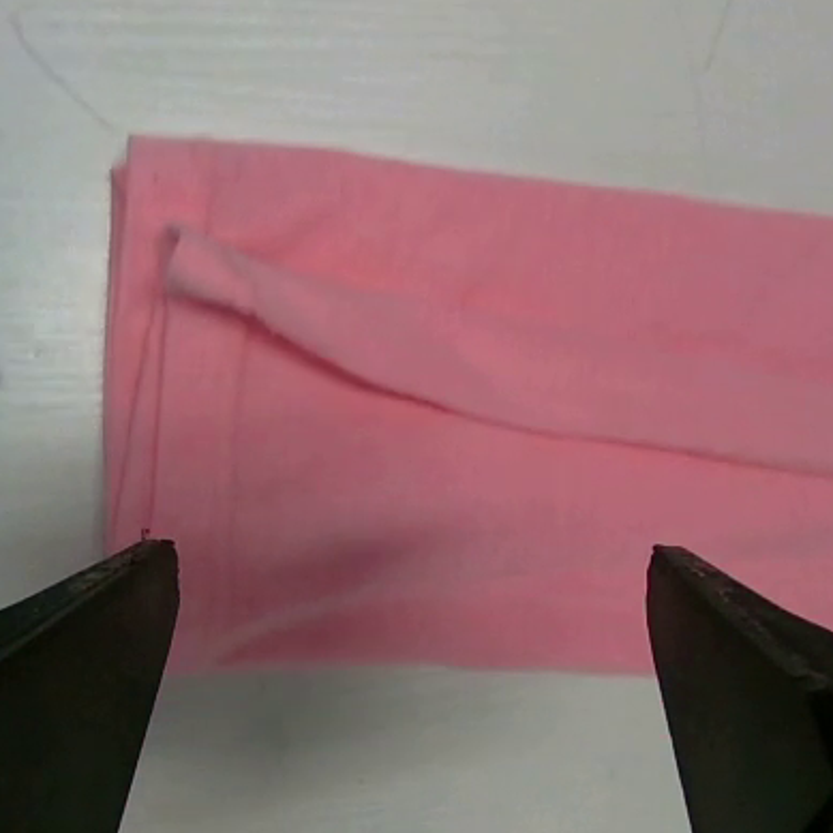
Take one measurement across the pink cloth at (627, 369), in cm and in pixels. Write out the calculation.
True span ≈ 16.4 cm
Edges: (618, 670), (633, 193)
Span in pixels = √((633 − 618)² + (670 − 193)²) = 477 px
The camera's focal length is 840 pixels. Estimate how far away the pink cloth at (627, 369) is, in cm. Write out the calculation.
Distance = focal length × true span / span in pixels = 840 × 16.4 / 477 = 28.9 cm
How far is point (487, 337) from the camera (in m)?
0.273
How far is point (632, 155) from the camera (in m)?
0.282
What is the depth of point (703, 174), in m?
0.290
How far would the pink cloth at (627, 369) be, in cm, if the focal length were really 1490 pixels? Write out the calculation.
Distance = focal length × true span / span in pixels = 1490 × 16.4 / 477 = 51.2 cm
